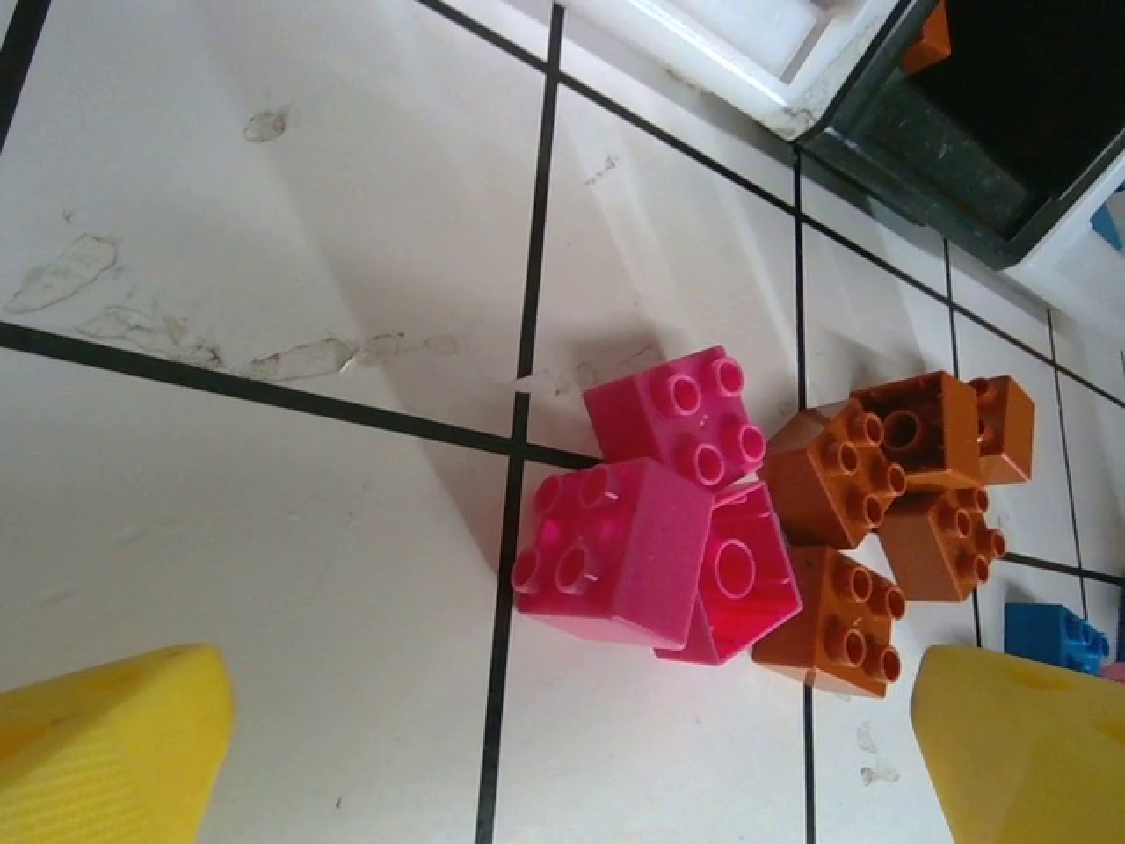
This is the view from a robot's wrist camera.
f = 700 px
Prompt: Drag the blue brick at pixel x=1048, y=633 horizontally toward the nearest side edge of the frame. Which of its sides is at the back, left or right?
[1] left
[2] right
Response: [1] left

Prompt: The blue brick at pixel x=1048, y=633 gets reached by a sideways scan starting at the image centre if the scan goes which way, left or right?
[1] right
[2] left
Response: [1] right

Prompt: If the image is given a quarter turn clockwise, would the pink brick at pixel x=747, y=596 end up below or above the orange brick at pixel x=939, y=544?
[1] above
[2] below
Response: [1] above

